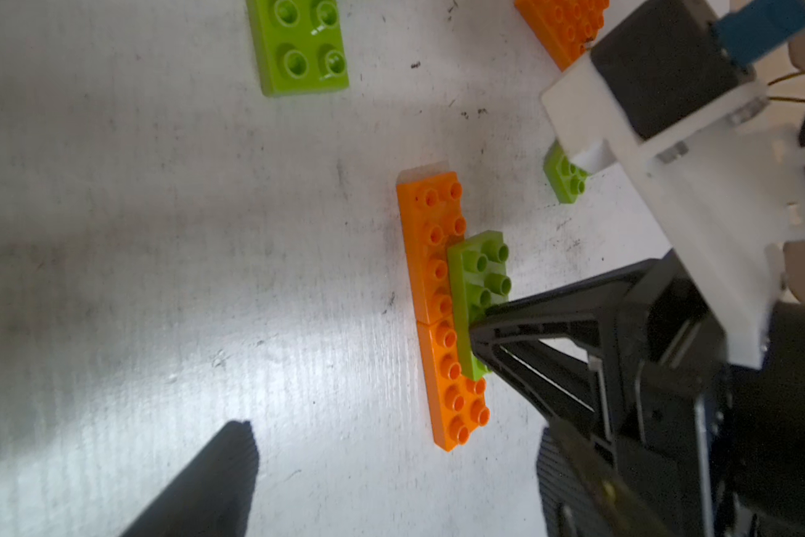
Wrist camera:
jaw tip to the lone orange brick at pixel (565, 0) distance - 26 cm
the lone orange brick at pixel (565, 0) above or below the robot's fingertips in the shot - above
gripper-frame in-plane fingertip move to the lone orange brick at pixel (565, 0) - 10 cm right, then 8 cm up
